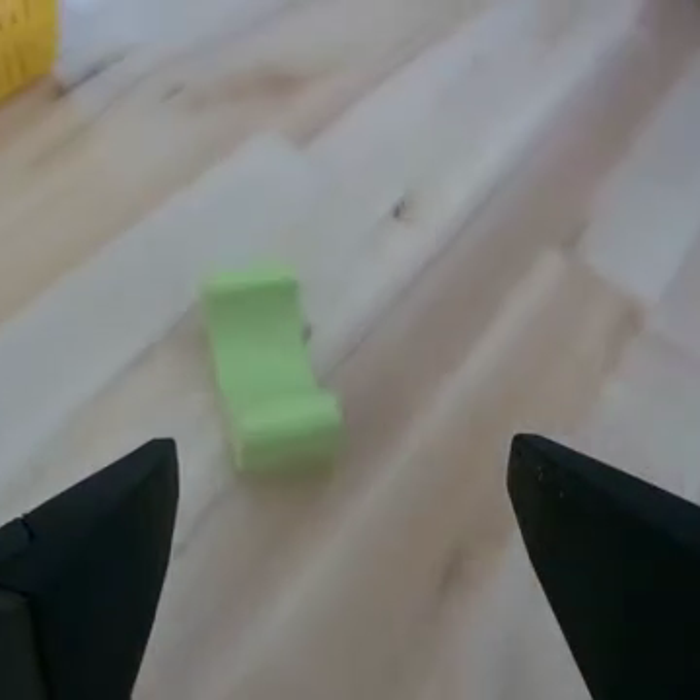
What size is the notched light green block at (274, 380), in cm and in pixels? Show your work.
Real size ≈ 6.5 cm
Edges: (248, 269), (296, 470)
Size in pixels = sqrt((296 - 248)^2 + (470 - 269)^2) = 207 px
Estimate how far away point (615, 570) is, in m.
0.077
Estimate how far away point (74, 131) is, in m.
0.270
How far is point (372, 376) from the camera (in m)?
0.220
